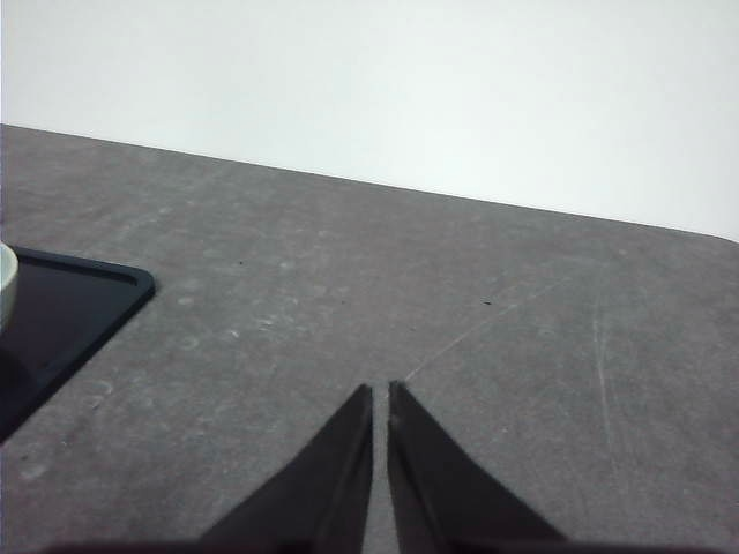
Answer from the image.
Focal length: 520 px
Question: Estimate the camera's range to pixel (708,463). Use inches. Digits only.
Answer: 12.7

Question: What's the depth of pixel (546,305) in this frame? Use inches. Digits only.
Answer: 18.8

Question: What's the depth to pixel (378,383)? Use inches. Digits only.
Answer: 13.7

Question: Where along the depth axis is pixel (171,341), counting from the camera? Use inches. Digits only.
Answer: 14.2

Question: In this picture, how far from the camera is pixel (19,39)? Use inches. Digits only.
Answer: 27.7

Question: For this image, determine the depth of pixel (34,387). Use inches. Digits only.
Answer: 11.7

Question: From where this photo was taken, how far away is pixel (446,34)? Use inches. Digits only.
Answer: 24.6

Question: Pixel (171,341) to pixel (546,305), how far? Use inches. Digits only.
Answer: 12.5

